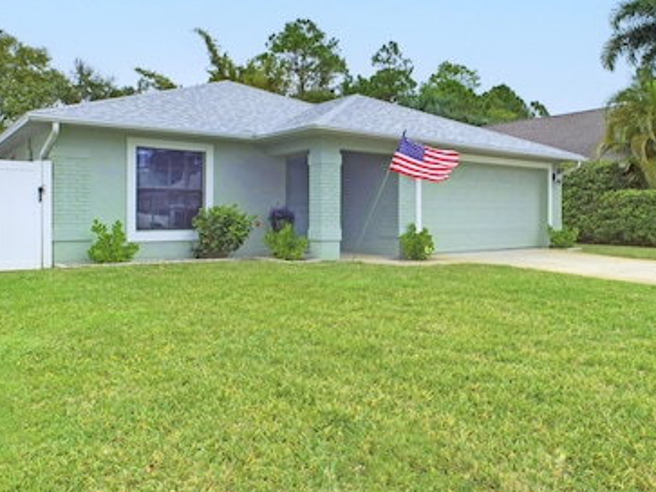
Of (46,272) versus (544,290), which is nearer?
(544,290)

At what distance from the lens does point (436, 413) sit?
10.7 ft

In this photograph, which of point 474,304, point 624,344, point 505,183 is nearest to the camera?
point 624,344

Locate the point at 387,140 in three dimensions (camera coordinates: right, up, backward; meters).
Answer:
(1.21, 2.12, -11.37)

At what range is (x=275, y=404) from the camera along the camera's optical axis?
343 centimetres

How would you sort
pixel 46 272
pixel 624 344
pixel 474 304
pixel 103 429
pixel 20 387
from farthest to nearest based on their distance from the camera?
pixel 46 272, pixel 474 304, pixel 624 344, pixel 20 387, pixel 103 429

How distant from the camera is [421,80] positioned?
123 ft

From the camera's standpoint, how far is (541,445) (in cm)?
287

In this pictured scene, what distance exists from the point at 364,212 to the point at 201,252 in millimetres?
3953

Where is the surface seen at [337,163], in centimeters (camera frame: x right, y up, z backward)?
(19, 158, -1096)

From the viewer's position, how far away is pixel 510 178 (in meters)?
13.9

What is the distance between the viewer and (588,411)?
3.24 m

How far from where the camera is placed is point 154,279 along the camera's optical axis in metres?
7.99

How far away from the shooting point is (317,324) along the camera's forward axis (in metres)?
5.29

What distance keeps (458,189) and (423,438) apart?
10606 mm

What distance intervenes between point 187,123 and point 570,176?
11.4m

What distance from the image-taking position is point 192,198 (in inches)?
443

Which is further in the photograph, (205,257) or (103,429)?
(205,257)

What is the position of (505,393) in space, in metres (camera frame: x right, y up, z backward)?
(1.10, -0.91, -3.52)

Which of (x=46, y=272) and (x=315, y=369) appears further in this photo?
(x=46, y=272)

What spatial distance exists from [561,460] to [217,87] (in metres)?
12.8

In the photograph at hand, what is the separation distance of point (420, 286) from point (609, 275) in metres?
3.57

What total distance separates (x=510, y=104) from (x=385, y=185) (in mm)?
34350
